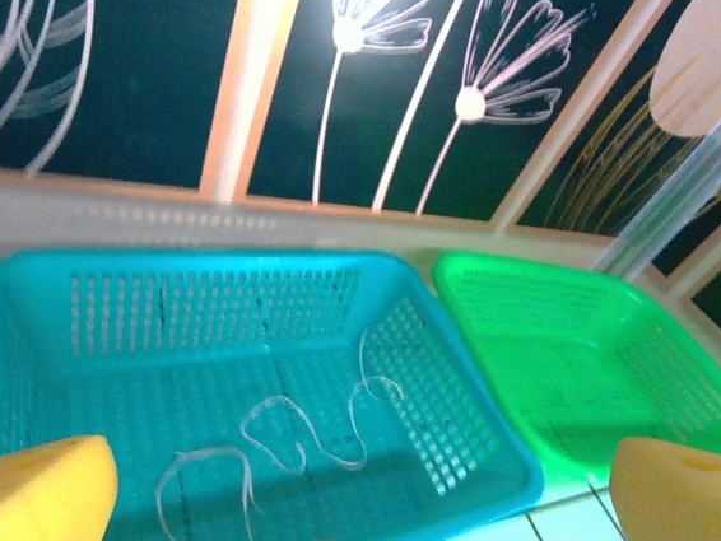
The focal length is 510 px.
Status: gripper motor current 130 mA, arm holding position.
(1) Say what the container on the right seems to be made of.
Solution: Plastic
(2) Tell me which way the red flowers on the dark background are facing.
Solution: The flowers on the dark background are white or pale rather than red, and their petals fan out upward and to the right.
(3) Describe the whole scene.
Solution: Two perforated baskets, one teal and one bright green, sit side by side, and the teal one has thin, pale, string-like strands in it. Behind them is a dark surface decorated with pale flower drawings and crossed by light-coloured strips. Yellow-orange gripper tips show at the lower corners.
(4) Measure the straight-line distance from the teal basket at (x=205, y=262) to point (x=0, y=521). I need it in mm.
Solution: 351 mm
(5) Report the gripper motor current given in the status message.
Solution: The gripper motor current is 130 mA.
